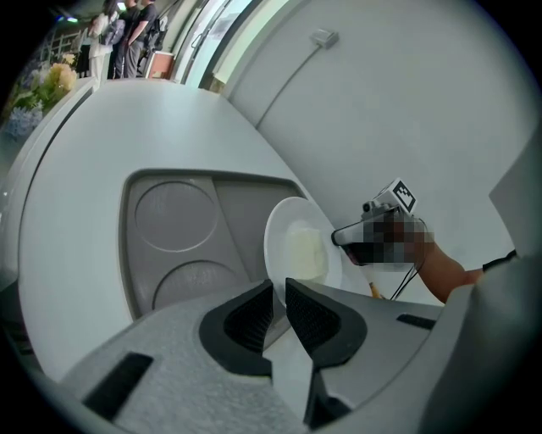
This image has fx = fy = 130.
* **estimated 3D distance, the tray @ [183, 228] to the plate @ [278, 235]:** 10.2 cm
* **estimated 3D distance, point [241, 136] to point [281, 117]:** 25.0 cm
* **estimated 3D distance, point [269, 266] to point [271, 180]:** 18.3 cm
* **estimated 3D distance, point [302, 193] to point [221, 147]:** 21.8 cm
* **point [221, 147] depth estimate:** 25.8 cm
